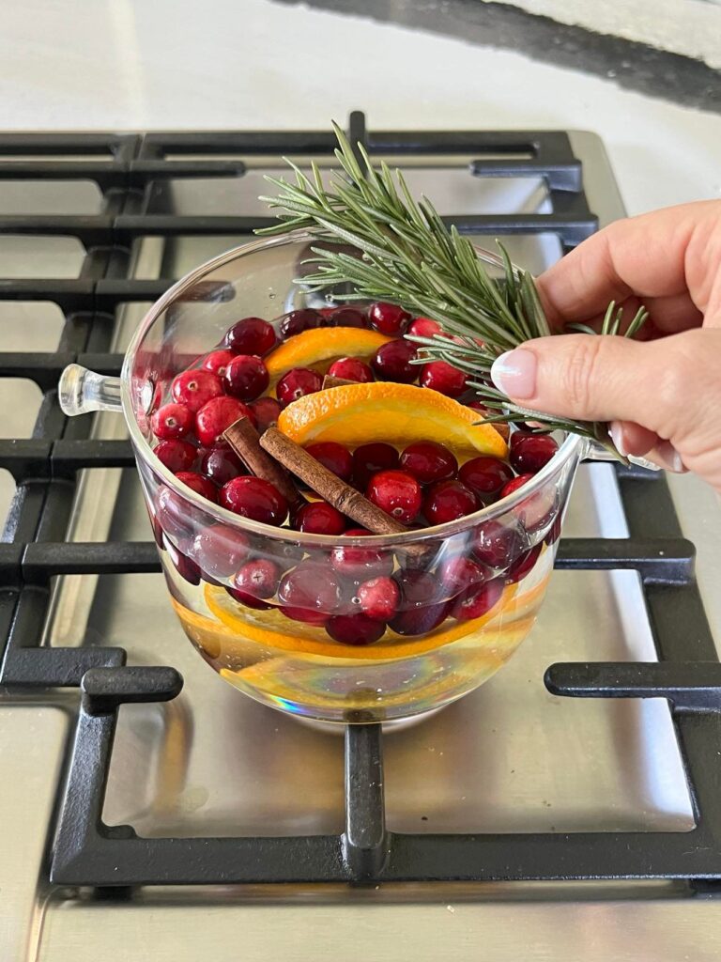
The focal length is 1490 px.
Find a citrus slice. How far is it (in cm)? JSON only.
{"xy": [390, 419], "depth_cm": 47.7}
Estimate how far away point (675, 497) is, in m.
0.589
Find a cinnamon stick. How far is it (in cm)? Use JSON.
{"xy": [328, 485], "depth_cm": 45.8}
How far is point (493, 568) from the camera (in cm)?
44.4
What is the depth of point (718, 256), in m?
0.499
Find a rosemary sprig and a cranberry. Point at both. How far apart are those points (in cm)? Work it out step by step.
Rosemary sprig: at (423, 274), depth ≈ 47.1 cm
Cranberry: at (253, 500), depth ≈ 45.8 cm
Difference across the image ≈ 8.8 cm
Depth difference = 47.1 − 45.8 = 1.3 cm
Distance = √(difference across the image² + depth difference²) = √(8.8² + 1.3²) = 8.9 cm
